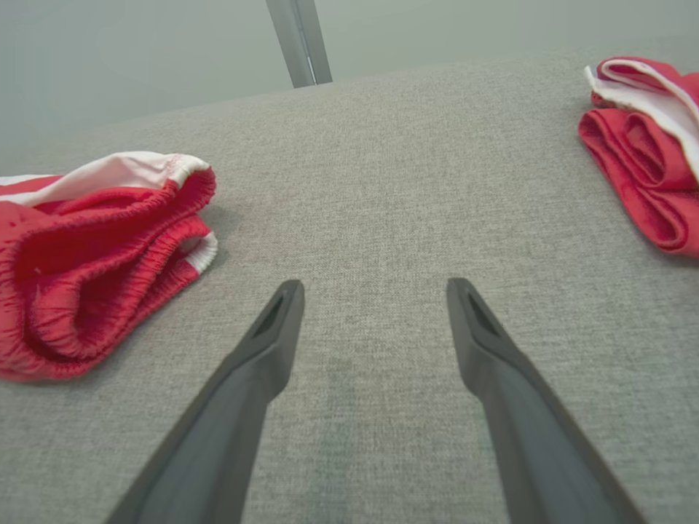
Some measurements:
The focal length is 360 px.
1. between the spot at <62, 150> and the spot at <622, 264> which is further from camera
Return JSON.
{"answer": "spot at <62, 150>"}
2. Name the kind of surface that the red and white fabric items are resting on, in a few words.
a grey, fabric-like flat surface
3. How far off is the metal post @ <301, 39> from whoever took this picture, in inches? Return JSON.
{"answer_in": 22.4}
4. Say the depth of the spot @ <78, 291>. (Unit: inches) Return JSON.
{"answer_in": 5.3}
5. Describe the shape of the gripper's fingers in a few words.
long, narrow and tapered
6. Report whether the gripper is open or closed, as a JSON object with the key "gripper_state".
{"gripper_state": "open"}
